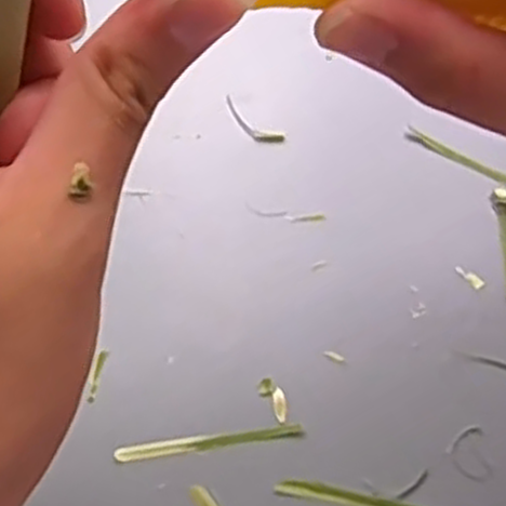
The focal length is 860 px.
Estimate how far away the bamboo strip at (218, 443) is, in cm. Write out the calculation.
Edge pixels: (113, 456), (302, 428)
Actual size ≈ 5.8 cm
Size in the image = sqrt((302 - 113)^2 + (456 - 428)^2) = 191 px
Distance from the camera = focal length * actual size / size in the image = 860 * 5.8 / 191 = 26.1 cm
